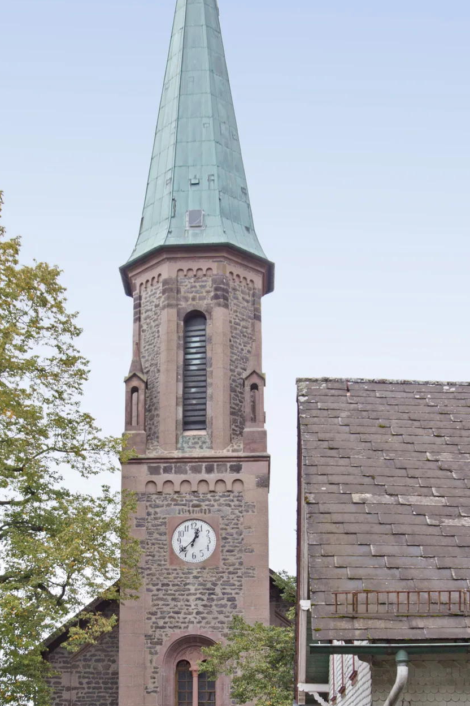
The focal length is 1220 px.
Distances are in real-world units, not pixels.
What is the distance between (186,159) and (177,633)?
14.2 metres

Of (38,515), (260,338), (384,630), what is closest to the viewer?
(384,630)

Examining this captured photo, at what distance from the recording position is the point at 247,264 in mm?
34236

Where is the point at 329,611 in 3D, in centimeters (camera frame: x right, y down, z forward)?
(73, 198, 932)

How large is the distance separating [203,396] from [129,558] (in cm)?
546

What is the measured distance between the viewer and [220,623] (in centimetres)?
3014

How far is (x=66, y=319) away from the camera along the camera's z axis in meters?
29.2

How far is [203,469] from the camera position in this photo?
31.4m

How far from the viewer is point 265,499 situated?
3103cm

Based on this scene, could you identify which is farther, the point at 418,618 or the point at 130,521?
the point at 130,521

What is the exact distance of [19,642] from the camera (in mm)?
25027

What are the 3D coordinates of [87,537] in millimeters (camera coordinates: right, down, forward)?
(-3265, 4083, 26791)

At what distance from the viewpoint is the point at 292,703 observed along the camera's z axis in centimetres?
2292

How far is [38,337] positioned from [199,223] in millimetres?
7595

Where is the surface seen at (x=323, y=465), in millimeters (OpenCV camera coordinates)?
(805, 1025, 11143)

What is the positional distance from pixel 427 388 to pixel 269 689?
40.3 feet

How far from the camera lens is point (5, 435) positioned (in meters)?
28.1

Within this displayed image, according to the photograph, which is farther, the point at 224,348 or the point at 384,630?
the point at 224,348

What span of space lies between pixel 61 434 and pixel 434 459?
60.7 ft

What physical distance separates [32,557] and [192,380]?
8174 mm

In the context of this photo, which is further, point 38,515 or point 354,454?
point 38,515

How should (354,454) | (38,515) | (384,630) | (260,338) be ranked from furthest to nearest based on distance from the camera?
(260,338) > (38,515) > (354,454) > (384,630)

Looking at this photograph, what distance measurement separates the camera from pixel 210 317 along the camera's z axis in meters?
33.2
